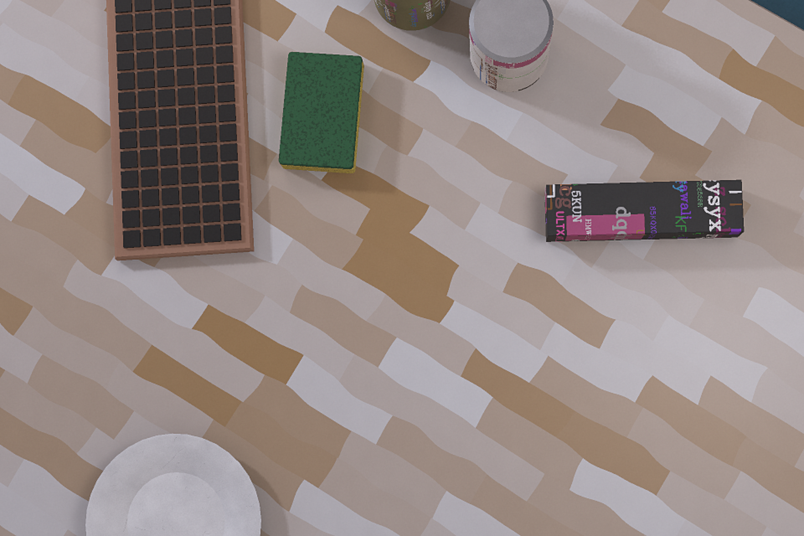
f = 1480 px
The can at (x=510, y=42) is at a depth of 1.29 meters.
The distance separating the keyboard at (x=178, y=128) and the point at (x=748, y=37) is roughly 0.54 meters.
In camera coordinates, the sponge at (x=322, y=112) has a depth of 1.38 meters.
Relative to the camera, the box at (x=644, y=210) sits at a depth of 1.34 meters.
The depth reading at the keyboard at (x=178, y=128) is 1.40 meters.
